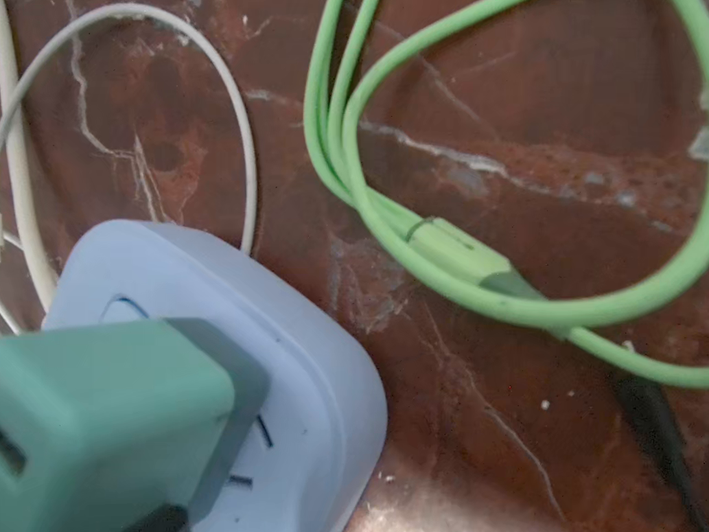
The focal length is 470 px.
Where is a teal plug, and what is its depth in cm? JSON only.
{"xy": [101, 419], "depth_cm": 6.5}
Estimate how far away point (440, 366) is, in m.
0.122
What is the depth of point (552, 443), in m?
0.112
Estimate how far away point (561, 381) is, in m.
0.111
